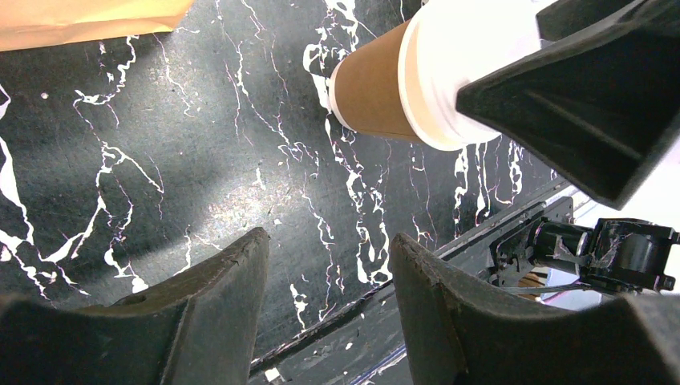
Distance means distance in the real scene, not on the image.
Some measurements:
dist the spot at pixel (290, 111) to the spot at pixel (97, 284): 16.3 cm
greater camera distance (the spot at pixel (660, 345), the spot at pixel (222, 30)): the spot at pixel (222, 30)
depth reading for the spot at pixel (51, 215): 18.3 cm
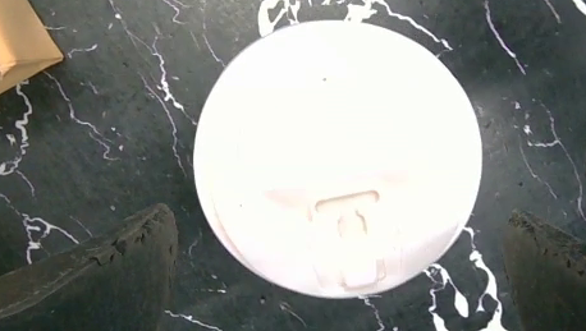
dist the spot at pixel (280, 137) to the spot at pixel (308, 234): 3.0 cm
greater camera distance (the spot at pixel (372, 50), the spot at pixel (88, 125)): the spot at pixel (88, 125)
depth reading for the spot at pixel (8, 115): 26.2 cm
